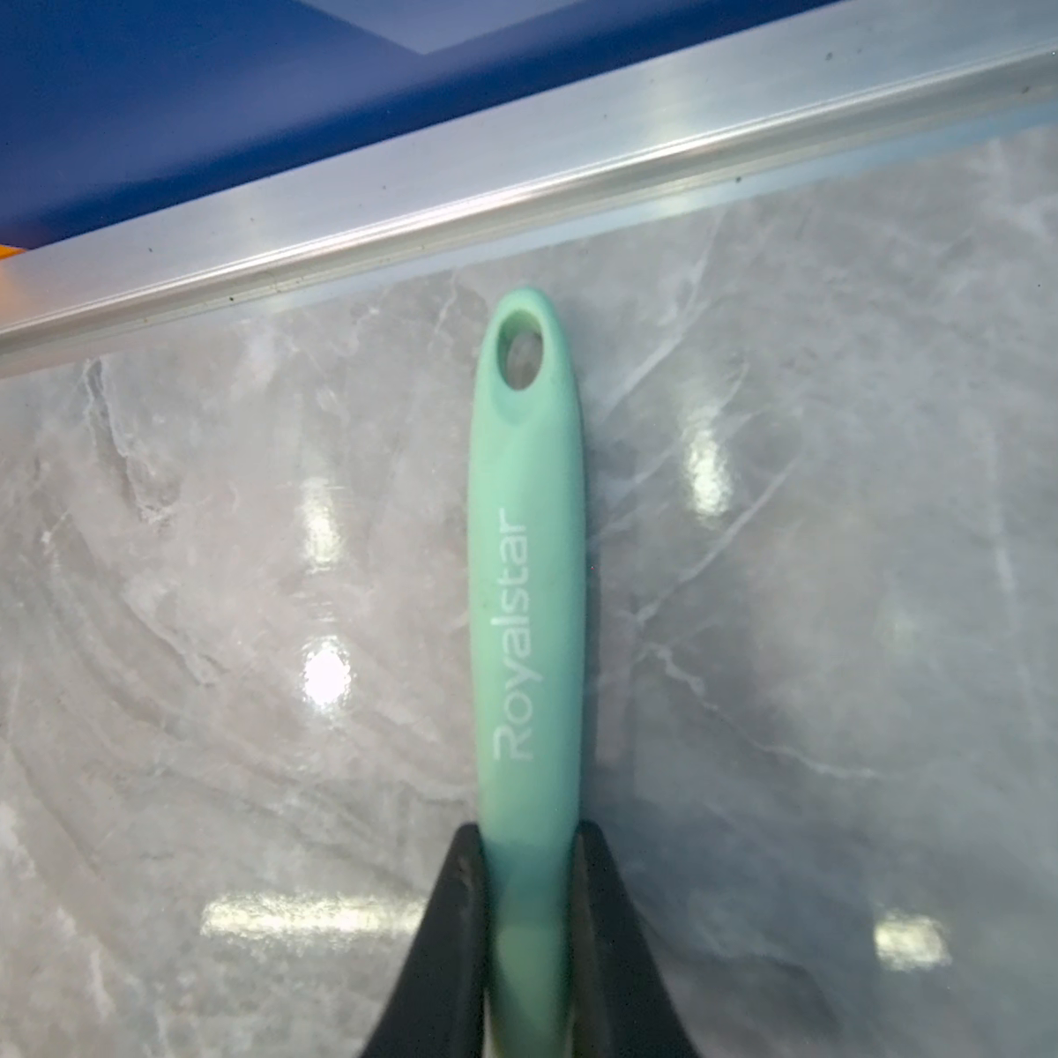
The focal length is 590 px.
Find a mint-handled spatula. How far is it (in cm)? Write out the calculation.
Location: (527, 424)
Edges: (473, 673), (584, 673)
Apparent size = 584 - 473 = 111 px
True size: about 1.7 cm
Depth = focal length * true size / apparent size = 590 * 1.7 / 111 = 9.0 cm
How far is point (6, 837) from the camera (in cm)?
12.9
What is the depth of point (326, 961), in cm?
10.8
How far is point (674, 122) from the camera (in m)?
0.12
